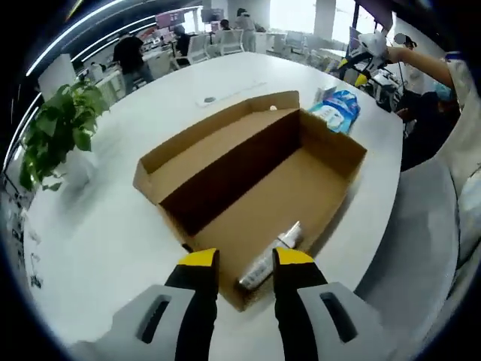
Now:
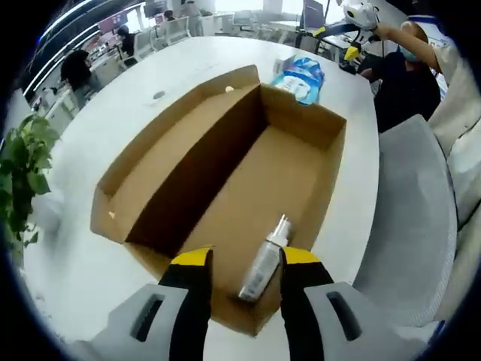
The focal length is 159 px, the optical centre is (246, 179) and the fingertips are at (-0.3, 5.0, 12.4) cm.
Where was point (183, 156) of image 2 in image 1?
[221, 156]
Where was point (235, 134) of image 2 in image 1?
[270, 148]
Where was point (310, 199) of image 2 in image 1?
[323, 214]
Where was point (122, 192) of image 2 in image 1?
[162, 171]
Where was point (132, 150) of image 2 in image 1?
[177, 140]
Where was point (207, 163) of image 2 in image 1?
[242, 166]
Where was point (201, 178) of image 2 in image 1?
[233, 177]
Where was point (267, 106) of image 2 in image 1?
[303, 130]
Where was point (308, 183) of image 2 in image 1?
[325, 201]
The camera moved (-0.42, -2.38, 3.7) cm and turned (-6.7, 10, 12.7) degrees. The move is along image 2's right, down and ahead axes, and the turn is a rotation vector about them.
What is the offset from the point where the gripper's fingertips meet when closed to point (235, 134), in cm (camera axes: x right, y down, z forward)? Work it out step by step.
In image 1: (270, 148)
Lens distortion: small
Without the rotation = (270, 148) rotated by (6.7, -10, -12.7) degrees = (233, 127)
Parallax in y = 127 − 134 = -7 px, too small to triangulate
Estimated depth ≈ 23.5 cm
Right of the camera = (x − centre x) × depth ÷ focal length = (235 − 246) × 23.5 ÷ 159 = -1.6 cm
Down from the camera = (y − centre y) × depth ÷ focal length = (134 − 179) × 23.5 ÷ 159 = -6.7 cm
Offset = (right, down, depth) − fingertips = (-1.6, -6.7, 23.5) − (-0.3, 5.0, 12.4) = (-1.3, -11.7, 11.1) cm
If I closed now, would that point be between the fingertips? no
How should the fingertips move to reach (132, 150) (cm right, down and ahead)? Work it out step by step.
In image 1: (177, 140)
Lens distortion: too large to triangulate
Estimated depth ≈ 22.7 cm
Right of the camera ≈ -20.3 cm
Down from the camera ≈ -5.2 cm
Offset = (right, down, depth) − fingertips = (-20.3, -5.2, 22.7) − (-0.3, 5.0, 12.4) = (-20.0, -10.2, 10.3) cm
If I closed now, would that point be between the fingertips? no
